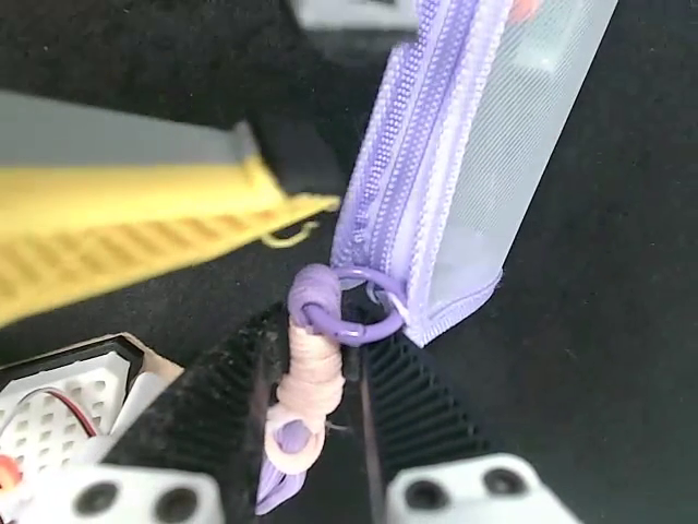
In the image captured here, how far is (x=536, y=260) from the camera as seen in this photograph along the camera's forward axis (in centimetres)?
22.7

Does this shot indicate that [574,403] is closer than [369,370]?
No

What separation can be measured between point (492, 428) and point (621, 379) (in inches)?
7.91

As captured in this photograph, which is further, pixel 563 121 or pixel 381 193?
pixel 563 121

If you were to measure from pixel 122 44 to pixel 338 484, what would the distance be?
21.7 cm

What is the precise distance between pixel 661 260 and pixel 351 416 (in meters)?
0.164

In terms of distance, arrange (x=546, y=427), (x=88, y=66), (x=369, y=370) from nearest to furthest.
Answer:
(x=369, y=370), (x=88, y=66), (x=546, y=427)

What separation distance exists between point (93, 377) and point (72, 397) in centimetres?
1.3

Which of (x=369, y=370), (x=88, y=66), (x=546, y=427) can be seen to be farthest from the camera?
(x=546, y=427)

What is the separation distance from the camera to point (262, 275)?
0.701ft

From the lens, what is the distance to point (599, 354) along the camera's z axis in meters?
0.244

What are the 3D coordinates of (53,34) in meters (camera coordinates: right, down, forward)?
(-0.105, -0.080, 0.179)

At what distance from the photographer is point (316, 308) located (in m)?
0.112

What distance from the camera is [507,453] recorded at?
0.270ft

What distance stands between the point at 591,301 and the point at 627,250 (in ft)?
0.093

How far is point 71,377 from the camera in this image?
21.3 centimetres

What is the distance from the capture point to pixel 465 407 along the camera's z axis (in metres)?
0.093

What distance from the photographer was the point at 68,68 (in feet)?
0.601

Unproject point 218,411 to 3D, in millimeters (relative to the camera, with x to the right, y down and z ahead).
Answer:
(-23, 29, 91)

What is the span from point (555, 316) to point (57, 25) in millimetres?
239

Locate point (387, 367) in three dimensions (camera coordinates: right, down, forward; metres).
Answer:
(0.010, 0.024, 0.108)

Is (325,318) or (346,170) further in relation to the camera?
(346,170)

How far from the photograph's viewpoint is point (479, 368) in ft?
0.783
